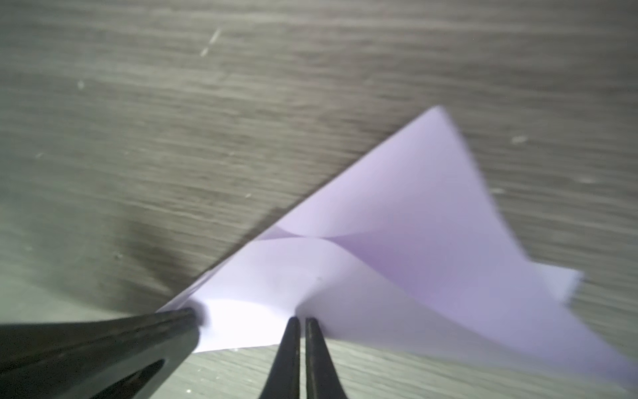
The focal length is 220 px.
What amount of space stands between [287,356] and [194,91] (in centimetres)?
8.9

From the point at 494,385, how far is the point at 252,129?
13.0cm

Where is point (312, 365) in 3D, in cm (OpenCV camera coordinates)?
(0.2, 4.6, 6.7)

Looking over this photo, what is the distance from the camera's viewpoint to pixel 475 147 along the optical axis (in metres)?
0.066

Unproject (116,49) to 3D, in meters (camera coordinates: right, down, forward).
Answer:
(-0.067, -0.051, 0.079)

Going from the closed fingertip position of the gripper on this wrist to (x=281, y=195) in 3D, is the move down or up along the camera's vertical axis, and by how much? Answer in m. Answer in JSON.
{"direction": "up", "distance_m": 0.052}

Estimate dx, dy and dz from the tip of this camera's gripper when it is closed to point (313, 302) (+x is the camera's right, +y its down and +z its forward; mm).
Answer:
(4, -13, -6)

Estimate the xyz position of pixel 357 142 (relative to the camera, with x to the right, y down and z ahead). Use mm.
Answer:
(17, -18, 72)

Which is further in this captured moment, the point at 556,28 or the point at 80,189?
the point at 80,189

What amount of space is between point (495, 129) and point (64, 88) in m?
0.154

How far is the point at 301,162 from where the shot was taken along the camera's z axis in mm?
78

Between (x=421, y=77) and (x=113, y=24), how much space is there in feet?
0.339

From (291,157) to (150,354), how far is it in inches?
3.48

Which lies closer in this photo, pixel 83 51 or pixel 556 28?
pixel 556 28

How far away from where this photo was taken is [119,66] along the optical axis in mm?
81

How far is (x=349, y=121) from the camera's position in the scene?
0.071 metres

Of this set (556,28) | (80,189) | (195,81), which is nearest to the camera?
(556,28)

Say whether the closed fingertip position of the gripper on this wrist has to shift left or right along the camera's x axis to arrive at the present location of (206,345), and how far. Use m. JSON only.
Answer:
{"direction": "left", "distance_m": 0.048}

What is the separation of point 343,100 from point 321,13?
0.076ft

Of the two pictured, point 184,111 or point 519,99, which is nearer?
point 519,99

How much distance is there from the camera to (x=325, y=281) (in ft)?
0.278

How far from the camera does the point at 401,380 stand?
9.5cm

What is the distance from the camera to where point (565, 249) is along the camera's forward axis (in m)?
0.068

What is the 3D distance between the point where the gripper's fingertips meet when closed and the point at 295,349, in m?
0.021

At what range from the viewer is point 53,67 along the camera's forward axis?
0.284ft

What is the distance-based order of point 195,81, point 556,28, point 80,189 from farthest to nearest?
point 80,189
point 195,81
point 556,28

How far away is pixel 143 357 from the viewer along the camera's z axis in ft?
0.273
